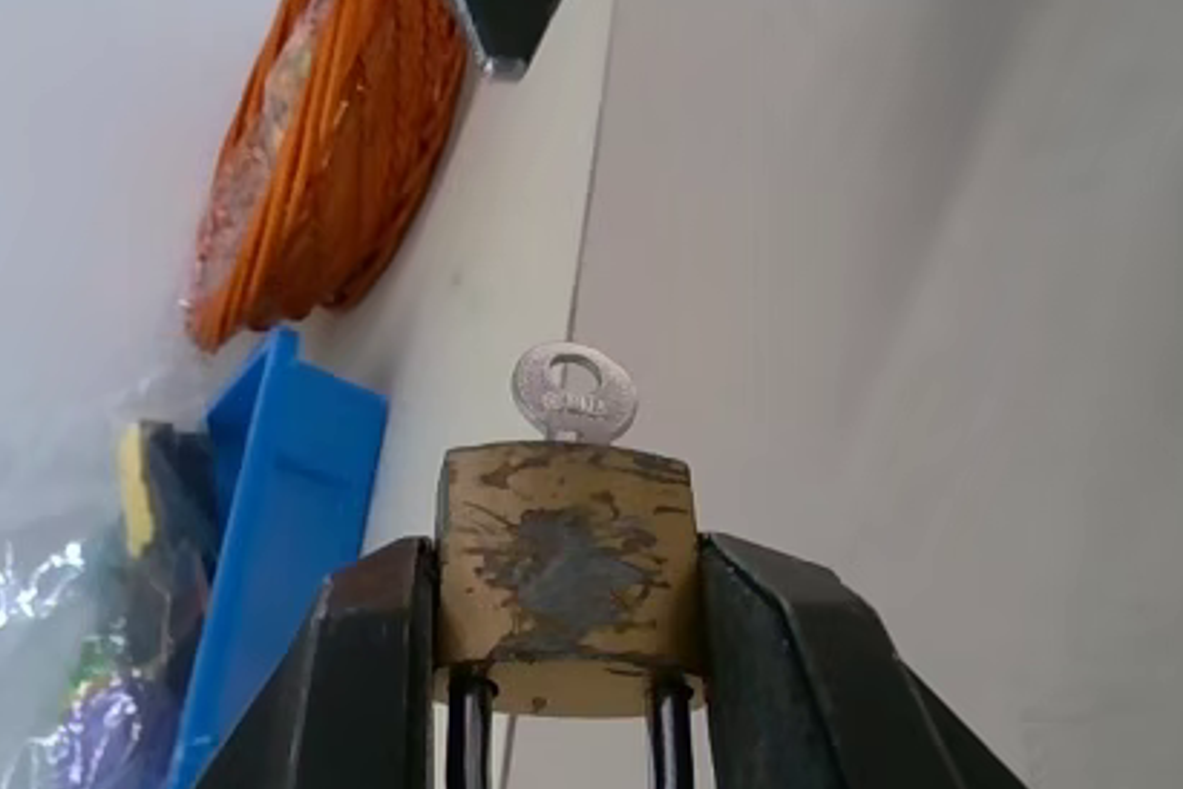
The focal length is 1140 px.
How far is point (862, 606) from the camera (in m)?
0.08
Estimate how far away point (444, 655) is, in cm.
9.2
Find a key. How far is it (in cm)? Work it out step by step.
Pixel: (571, 393)
Endpoints: (510, 391), (634, 391)
Size in the image = 634 - 510 = 124 px
Physical size ≈ 1.3 cm
Depth = focal length · physical size / size in the image = 1140 · 1.3 / 124 = 12.0 cm
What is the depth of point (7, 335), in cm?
64.0
